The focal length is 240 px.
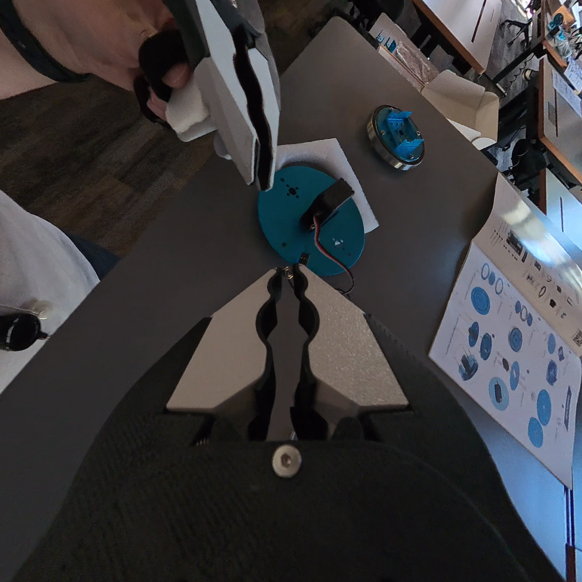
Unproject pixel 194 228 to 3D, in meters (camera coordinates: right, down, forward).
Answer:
(-0.083, -0.054, 0.211)

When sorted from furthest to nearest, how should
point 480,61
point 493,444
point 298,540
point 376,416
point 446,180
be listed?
point 480,61 > point 446,180 > point 493,444 > point 376,416 > point 298,540

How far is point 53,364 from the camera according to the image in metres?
0.15

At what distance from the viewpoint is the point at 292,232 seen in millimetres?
232

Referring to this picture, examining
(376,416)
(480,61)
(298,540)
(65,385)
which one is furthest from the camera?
(480,61)

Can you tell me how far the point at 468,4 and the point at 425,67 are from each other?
0.99 metres

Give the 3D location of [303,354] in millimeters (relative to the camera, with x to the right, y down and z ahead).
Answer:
(4, 21, 81)

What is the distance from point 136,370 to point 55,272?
0.481 feet

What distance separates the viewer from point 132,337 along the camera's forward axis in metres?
0.17

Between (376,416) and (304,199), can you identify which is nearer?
(376,416)

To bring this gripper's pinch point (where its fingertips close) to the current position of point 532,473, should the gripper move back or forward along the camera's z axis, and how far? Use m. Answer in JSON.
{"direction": "forward", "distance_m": 0.150}

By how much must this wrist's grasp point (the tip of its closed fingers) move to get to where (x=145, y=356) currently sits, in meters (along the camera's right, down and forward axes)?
(-0.103, 0.061, 0.022)

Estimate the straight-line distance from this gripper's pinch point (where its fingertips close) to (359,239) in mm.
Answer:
140

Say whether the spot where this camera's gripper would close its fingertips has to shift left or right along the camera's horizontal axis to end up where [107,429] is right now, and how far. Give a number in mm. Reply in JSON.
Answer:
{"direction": "left", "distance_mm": 43}

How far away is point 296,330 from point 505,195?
0.47m

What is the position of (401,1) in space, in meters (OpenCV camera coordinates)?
(0.857, -2.249, 1.894)

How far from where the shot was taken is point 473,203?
39.6 cm

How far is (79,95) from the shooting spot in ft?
4.35

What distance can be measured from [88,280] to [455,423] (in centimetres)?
38.3

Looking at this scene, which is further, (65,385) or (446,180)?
(446,180)

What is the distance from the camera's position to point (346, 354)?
0.08m

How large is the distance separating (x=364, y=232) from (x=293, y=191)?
0.09 m

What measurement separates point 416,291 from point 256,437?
9.46 inches

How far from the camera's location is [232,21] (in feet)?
0.53

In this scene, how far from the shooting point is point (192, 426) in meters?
0.06

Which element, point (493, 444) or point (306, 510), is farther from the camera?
point (493, 444)

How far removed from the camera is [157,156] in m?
1.41
